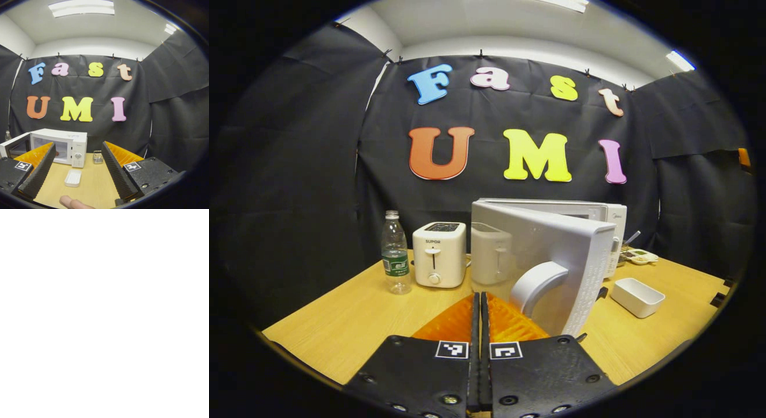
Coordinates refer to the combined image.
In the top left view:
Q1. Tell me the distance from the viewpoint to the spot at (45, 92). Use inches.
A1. I'd say 36.5 inches.

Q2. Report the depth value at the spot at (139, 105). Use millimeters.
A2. About 1073 millimeters.

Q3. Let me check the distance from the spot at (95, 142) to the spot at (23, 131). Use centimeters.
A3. Approximately 83.5 centimeters.

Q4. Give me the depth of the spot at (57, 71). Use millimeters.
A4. I'd say 1019 millimeters.

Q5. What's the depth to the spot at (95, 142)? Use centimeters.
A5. Looks like 92.6 centimeters.

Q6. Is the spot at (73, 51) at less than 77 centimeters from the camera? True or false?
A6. false

